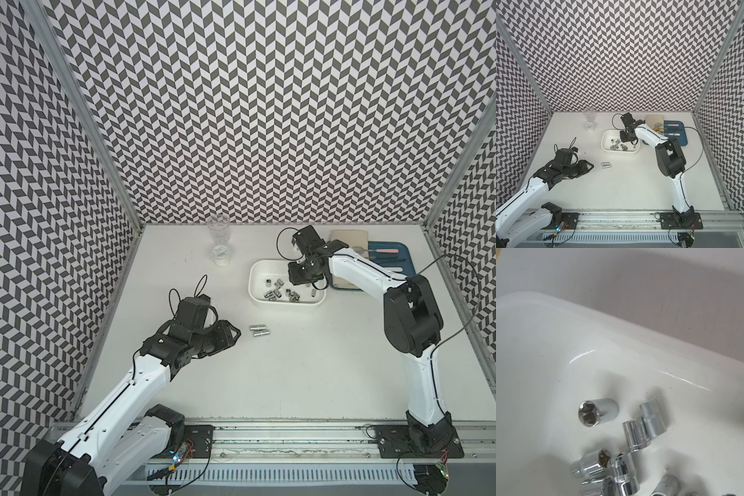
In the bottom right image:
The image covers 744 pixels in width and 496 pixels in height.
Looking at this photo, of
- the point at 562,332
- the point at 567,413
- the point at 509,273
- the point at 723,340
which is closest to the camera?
the point at 723,340

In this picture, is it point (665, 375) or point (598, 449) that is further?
point (598, 449)

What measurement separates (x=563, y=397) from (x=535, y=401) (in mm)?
20

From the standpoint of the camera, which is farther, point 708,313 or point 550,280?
point 550,280

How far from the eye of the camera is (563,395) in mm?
187

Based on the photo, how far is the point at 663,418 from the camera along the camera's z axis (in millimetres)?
148

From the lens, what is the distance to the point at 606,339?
0.168 m

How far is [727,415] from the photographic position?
12.6cm

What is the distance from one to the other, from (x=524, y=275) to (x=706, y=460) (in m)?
0.212

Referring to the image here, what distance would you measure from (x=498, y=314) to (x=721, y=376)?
13.8 cm

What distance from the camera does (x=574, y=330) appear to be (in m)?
0.165

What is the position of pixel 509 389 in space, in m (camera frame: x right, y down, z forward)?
(-0.073, 0.013, 0.164)

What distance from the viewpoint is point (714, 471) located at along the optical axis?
130mm

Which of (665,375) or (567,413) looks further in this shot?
(567,413)

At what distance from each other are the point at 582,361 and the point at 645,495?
0.113 metres

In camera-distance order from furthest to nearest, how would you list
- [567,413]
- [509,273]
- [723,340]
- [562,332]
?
[509,273] → [567,413] → [562,332] → [723,340]

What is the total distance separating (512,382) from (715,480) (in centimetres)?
15.8

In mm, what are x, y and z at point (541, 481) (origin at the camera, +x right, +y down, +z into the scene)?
(-65, 90, 193)

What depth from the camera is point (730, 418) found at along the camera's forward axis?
0.125 m

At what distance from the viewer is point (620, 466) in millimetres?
154

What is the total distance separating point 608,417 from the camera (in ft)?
0.529

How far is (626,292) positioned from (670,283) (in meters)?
0.035

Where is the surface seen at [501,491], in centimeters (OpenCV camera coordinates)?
(-8.3, 8.3, 17.0)
